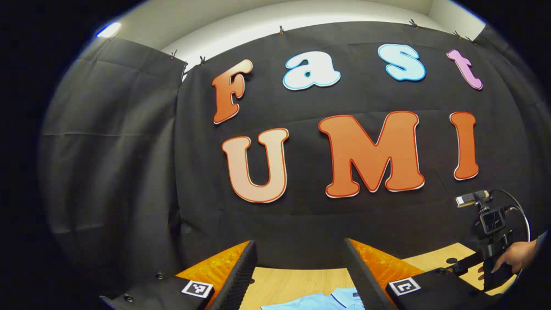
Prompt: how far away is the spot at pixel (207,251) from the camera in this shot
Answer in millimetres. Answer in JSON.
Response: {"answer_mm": 791}

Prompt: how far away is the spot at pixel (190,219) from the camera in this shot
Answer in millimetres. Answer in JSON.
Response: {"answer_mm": 834}

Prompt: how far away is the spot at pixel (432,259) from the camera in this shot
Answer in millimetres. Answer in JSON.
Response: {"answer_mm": 367}

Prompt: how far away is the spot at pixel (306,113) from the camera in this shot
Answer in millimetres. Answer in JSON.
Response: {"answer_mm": 639}

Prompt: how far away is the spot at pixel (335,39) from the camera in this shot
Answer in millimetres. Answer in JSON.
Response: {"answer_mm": 632}

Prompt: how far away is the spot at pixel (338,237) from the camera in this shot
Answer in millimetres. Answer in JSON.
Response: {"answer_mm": 569}

